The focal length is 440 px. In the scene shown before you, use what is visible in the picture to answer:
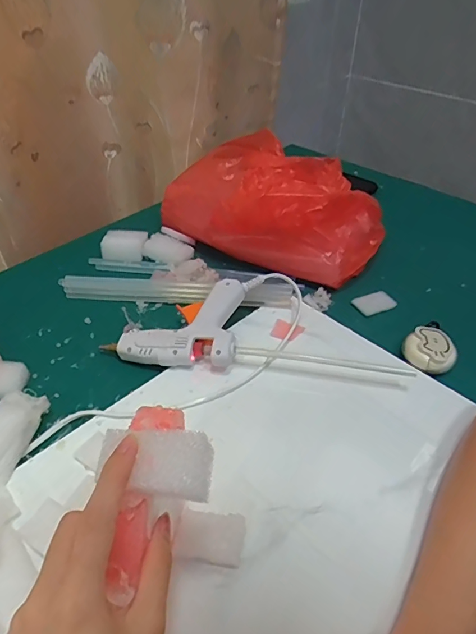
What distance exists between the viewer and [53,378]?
437 millimetres

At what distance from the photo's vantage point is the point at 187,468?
0.691 feet

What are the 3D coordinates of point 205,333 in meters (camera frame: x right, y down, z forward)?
(-0.032, 0.016, 0.435)

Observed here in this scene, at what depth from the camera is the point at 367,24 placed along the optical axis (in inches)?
40.02

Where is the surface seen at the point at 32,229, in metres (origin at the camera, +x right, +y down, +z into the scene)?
(-0.308, -0.132, 0.662)

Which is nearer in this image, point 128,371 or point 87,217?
point 128,371

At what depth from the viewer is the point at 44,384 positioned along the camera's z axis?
43.1 centimetres

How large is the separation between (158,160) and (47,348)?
0.412 m

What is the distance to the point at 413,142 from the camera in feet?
3.387

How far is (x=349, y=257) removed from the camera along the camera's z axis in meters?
0.546

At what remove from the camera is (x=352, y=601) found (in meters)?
0.295

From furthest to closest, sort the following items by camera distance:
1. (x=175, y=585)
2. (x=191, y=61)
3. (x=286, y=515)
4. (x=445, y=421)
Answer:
1. (x=191, y=61)
2. (x=445, y=421)
3. (x=286, y=515)
4. (x=175, y=585)

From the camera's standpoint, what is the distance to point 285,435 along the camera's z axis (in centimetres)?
39.1

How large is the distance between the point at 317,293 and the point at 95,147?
44.5cm

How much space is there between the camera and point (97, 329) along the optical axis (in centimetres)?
48.9

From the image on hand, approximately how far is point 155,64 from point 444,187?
772mm

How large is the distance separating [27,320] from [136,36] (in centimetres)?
42.5

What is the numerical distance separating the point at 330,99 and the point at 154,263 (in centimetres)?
81.6

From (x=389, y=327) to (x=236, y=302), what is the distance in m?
0.176

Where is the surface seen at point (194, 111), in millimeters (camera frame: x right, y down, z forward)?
(-68, -321, 692)

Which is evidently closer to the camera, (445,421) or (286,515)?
(286,515)

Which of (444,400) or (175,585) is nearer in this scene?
(175,585)

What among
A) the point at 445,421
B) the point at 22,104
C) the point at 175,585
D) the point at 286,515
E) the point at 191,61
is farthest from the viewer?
the point at 191,61
